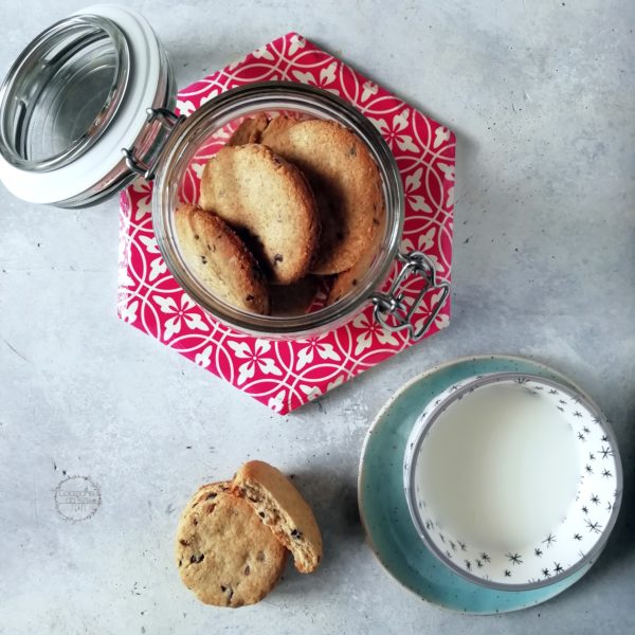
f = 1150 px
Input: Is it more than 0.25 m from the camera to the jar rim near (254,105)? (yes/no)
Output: Yes.
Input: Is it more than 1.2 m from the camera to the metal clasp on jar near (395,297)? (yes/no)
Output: No.
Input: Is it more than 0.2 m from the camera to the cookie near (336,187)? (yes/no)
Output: Yes.
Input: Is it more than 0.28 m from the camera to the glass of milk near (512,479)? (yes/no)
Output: Yes.
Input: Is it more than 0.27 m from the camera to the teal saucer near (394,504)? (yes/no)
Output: Yes.
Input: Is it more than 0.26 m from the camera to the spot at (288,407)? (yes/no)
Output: Yes.
